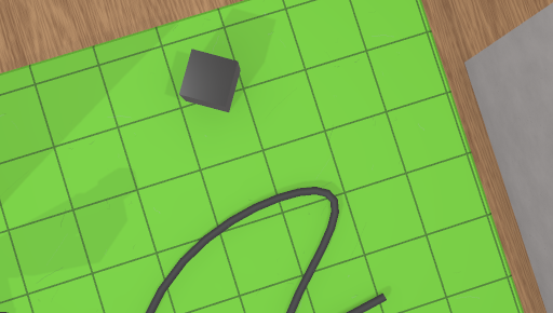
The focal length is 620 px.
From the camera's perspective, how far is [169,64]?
1.357 ft

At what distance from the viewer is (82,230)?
0.41m

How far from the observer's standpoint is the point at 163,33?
1.360ft

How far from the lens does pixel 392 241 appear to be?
407 millimetres

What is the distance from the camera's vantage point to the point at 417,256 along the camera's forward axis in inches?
16.01

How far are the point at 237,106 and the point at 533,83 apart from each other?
0.77 meters

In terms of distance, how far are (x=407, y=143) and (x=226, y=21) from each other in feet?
0.48

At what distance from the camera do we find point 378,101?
1.352 feet

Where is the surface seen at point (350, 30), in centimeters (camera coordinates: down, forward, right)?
(-8.4, 41.5, 5.0)

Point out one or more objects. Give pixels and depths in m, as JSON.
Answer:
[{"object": "block", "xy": [210, 80], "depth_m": 0.383}]

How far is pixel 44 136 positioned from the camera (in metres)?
0.41

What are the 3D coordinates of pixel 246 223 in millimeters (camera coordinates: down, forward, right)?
(44, 408, -19)

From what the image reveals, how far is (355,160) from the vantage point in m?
0.41
